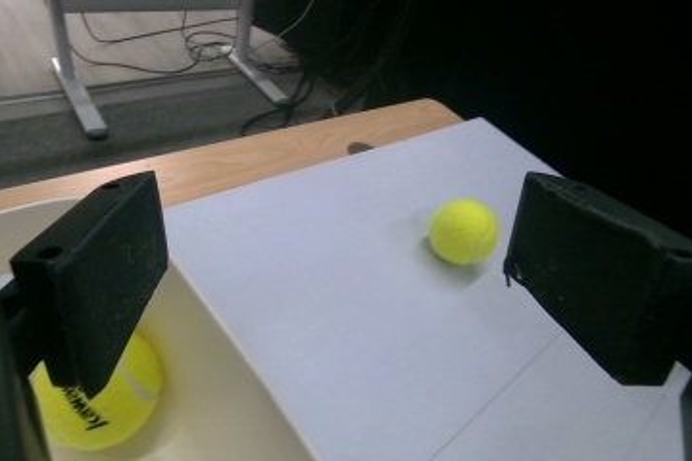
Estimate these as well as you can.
Question: How far back from the lens is the loose ball located at [464, 231]? Use inches. Answer in a sentence.
Answer: The loose ball located at [464, 231] sits about 15.5 inches away.

Question: Estimate the loose ball located at [464, 231]'s real width, not how big it looks in the image. Use inches. Answer in a sentence.
Answer: It's about 2.6 inches across.

